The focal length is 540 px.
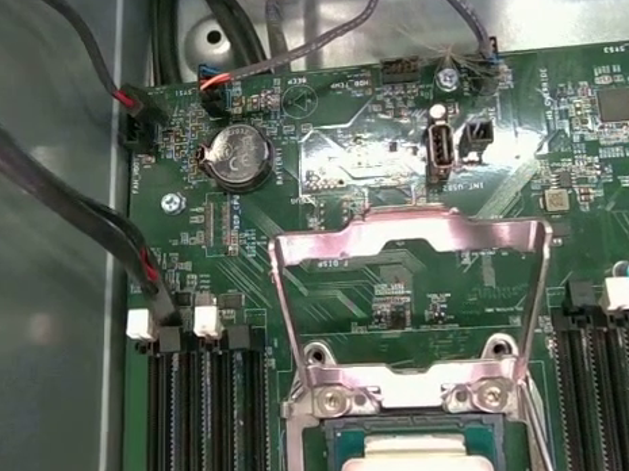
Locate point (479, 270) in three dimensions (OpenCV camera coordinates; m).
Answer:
(0.051, 0.011, 0.165)

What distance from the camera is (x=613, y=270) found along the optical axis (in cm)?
16.1

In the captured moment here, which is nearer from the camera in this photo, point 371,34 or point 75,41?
point 75,41

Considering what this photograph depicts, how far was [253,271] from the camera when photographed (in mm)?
173

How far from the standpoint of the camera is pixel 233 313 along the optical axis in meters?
0.172

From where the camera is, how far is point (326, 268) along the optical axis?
0.171 m

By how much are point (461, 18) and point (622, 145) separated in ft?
0.236

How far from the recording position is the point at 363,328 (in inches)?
6.58

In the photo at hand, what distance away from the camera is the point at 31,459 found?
0.431 ft

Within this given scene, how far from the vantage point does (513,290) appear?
0.164 meters

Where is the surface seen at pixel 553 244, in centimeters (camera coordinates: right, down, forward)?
(7.4, 0.3, 16.4)

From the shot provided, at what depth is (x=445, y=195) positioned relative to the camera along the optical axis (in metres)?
0.171

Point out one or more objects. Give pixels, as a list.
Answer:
- cpu cover (321,248)

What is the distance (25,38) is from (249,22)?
3.43 inches

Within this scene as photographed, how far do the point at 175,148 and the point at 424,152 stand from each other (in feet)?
0.274

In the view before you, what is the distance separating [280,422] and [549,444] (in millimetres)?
79

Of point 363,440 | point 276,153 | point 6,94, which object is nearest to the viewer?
point 6,94

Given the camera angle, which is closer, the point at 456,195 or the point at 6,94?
the point at 6,94
